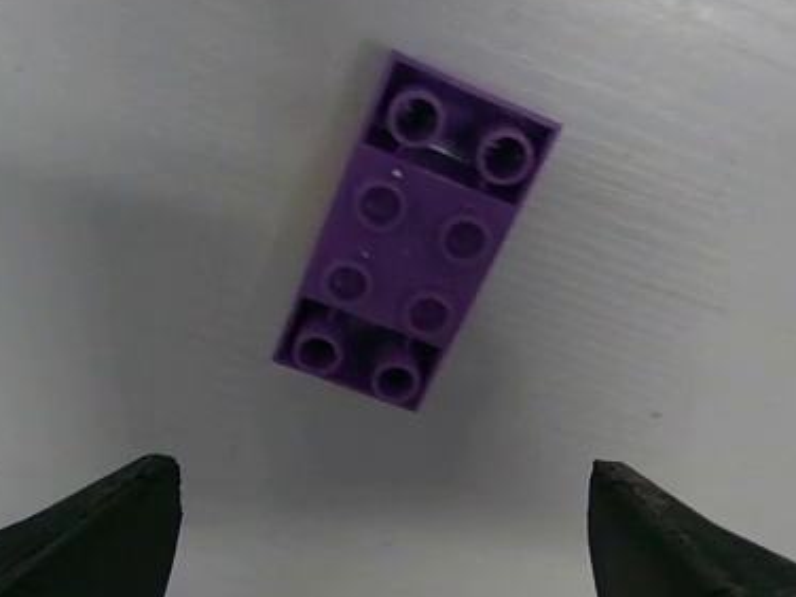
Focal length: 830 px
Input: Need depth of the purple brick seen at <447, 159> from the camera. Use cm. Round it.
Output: About 14 cm.
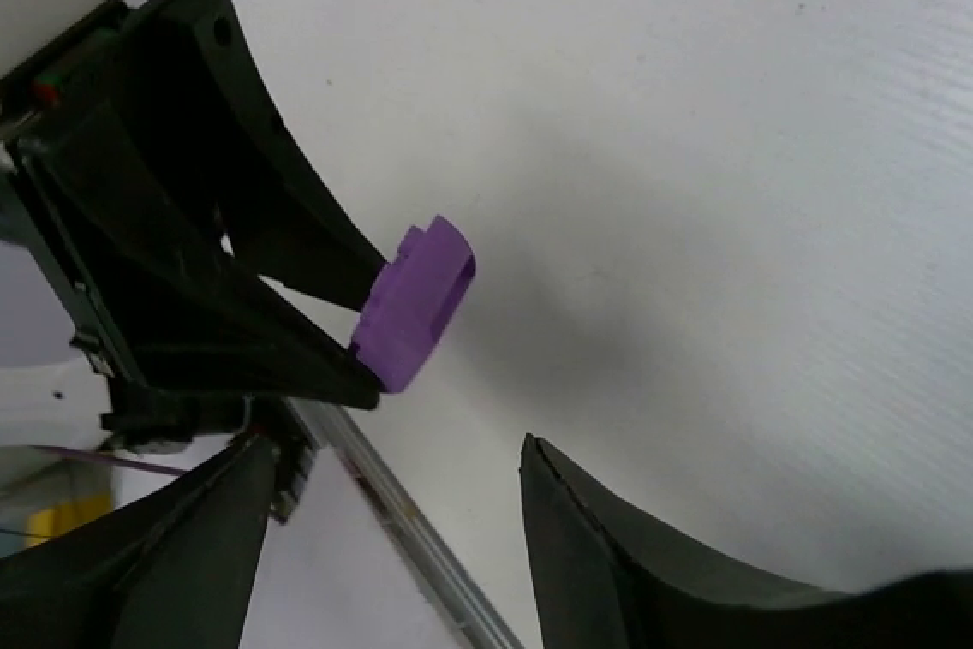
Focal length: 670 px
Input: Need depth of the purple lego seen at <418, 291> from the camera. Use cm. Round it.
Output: About 18 cm.
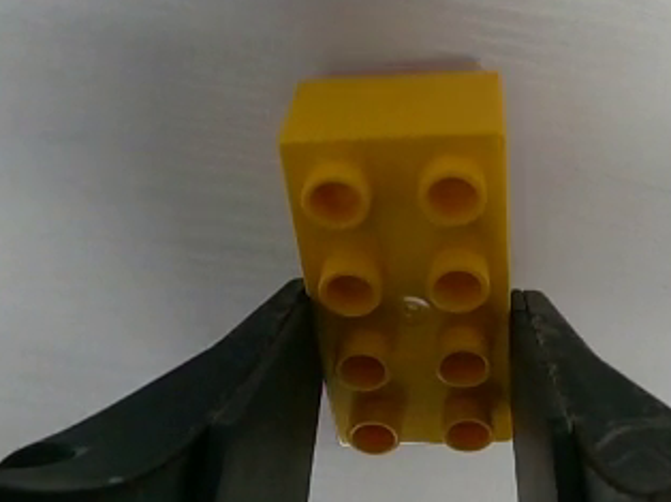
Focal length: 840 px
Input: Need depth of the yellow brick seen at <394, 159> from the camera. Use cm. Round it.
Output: About 12 cm.
